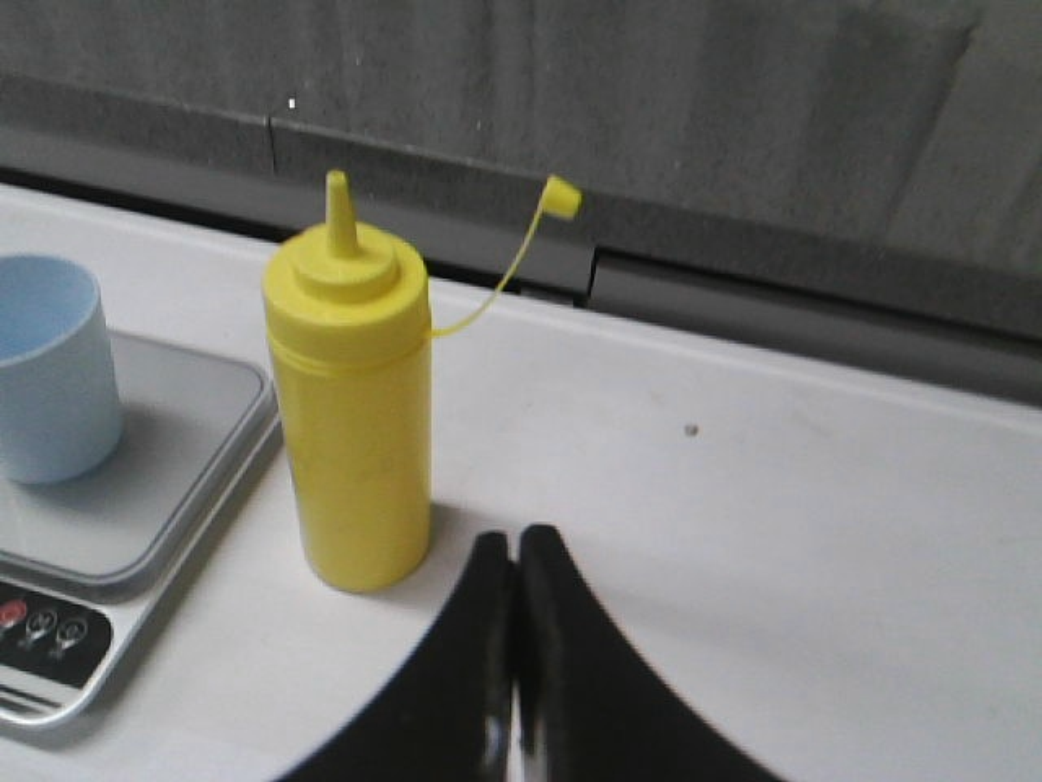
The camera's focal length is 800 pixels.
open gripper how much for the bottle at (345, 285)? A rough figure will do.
My estimate is 6 centimetres.
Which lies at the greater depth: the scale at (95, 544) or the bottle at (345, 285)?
It would be the scale.
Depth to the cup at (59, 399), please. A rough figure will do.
About 34 centimetres from the camera.
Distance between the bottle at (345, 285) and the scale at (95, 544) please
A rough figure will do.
Best guess: 18 centimetres.
